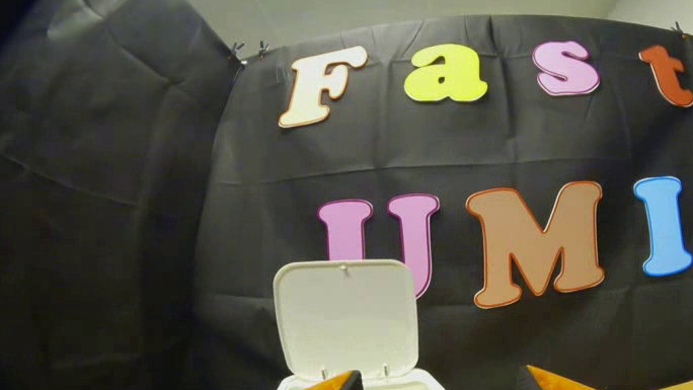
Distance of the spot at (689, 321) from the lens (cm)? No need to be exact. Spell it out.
thirty-seven centimetres
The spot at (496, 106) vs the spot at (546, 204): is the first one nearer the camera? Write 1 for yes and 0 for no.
0
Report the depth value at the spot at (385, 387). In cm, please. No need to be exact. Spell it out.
thirty-seven centimetres
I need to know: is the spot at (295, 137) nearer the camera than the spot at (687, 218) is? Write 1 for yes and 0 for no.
0
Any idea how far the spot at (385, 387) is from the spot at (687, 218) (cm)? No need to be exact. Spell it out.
seventy-nine centimetres
